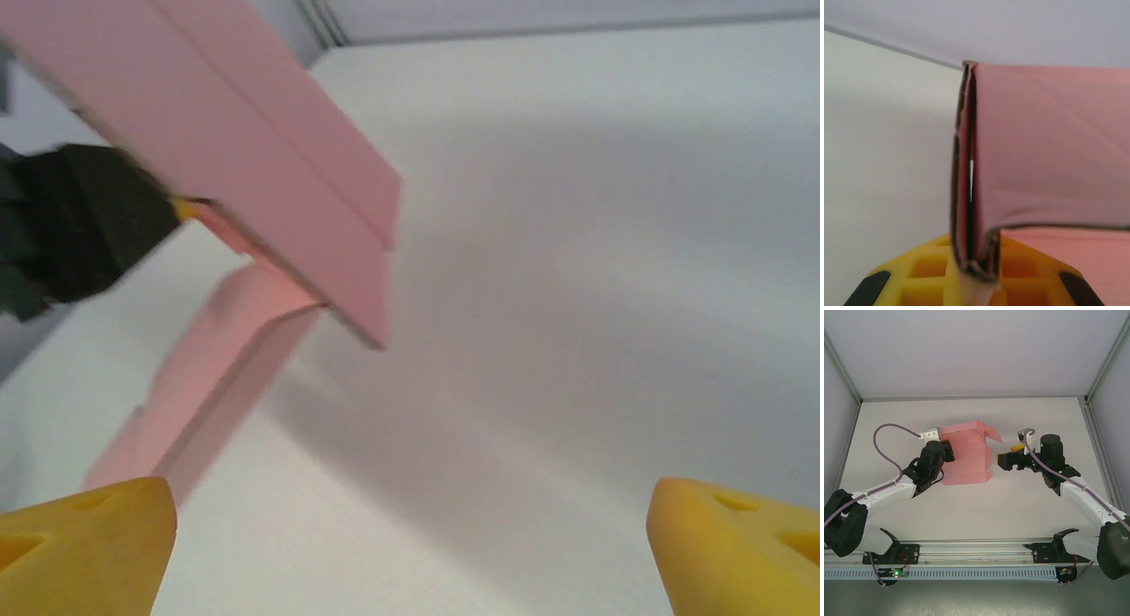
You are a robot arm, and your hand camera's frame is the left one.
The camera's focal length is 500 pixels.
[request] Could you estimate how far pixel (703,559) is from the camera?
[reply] I'd estimate 7.9 cm.
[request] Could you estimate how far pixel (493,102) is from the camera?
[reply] I'd estimate 48.4 cm.
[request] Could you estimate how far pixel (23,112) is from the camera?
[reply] I'd estimate 58.4 cm.
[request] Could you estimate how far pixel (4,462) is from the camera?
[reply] I'd estimate 51.4 cm.
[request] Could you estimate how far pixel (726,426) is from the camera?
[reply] I'd estimate 23.8 cm.
